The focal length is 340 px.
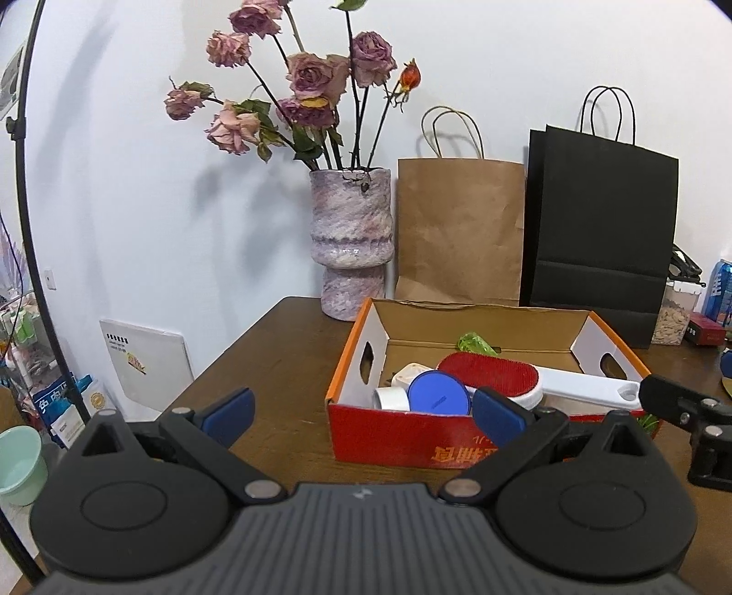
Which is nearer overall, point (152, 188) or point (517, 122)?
point (517, 122)

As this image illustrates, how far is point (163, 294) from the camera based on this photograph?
78.2 centimetres

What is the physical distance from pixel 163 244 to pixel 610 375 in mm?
915

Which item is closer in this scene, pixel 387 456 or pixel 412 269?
pixel 387 456

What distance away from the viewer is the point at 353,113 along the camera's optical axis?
52.4 cm

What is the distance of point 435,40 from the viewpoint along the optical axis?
1.451 ft

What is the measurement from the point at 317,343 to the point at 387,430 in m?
0.250

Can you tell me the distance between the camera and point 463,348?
434mm

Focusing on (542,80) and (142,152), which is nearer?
(542,80)

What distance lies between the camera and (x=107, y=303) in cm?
86.5

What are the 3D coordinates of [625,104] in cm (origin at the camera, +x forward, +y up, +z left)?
(39.3, 36.0, -46.6)

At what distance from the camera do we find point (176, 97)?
0.395 meters

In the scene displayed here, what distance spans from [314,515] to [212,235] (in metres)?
0.734

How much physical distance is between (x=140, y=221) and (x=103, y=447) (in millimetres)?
857

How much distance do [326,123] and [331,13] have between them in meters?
0.311

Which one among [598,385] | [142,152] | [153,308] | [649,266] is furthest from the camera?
[153,308]

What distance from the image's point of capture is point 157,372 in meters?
0.892

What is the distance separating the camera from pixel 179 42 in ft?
1.692

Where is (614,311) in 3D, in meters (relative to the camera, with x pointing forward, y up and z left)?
(0.434, -0.009, -0.394)

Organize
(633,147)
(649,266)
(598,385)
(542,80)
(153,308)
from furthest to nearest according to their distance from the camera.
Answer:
(153,308) → (542,80) → (649,266) → (633,147) → (598,385)

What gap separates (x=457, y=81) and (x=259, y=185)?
41.4 cm

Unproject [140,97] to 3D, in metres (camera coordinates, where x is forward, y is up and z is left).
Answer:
(0.586, 0.511, 0.550)

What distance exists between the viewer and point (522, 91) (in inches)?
17.49
